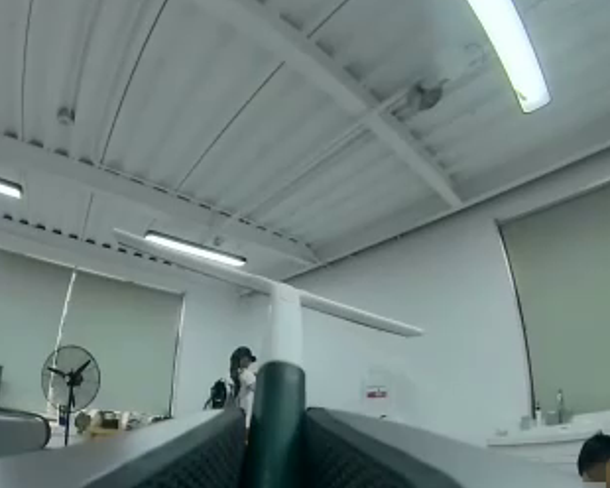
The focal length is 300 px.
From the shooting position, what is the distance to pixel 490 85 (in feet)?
5.39

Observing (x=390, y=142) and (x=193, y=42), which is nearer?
(x=193, y=42)

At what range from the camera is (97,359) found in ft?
10.54

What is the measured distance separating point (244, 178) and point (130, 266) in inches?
103.78

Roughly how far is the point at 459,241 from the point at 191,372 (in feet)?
12.90

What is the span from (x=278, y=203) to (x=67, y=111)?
194.8 centimetres

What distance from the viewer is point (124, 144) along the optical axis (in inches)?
79.54

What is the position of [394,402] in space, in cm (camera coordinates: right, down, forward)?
(84.5, 144.2, 245.7)

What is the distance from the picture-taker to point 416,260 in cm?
292.3

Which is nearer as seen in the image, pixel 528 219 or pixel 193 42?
pixel 193 42

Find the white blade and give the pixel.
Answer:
(329, 307)

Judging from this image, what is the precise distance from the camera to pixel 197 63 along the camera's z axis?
1518 mm

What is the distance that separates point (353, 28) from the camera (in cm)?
138.6

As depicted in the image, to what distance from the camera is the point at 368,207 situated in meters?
2.96

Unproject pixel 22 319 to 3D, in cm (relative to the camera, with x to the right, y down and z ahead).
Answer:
(-357.5, 90.8, 273.2)

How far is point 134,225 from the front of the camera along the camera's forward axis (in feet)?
10.44

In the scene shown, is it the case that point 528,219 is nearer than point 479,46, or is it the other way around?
point 479,46

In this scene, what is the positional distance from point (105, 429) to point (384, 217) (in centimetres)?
412.2
